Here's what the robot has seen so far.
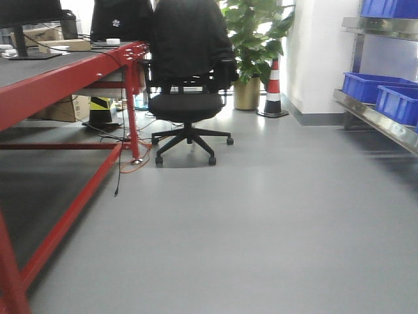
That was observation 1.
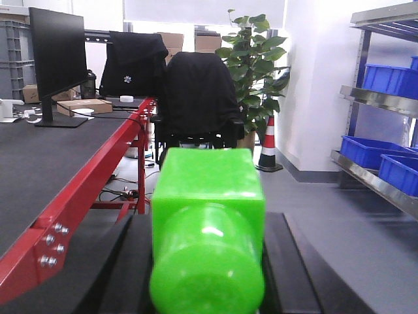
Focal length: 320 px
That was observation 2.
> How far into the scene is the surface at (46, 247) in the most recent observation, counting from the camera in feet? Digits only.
2
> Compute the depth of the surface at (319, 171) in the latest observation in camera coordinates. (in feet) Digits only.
9
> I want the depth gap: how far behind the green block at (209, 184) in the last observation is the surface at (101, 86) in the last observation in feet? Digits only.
7
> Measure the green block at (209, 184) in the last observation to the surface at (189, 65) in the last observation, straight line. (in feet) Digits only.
8
